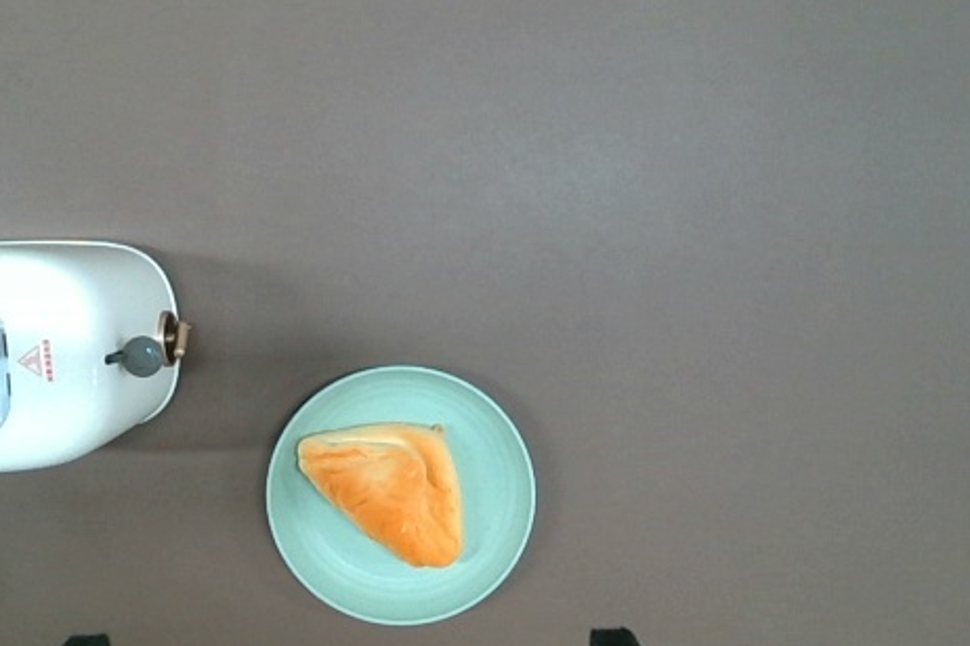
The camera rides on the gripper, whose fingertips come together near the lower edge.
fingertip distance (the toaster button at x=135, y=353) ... 0.357 m
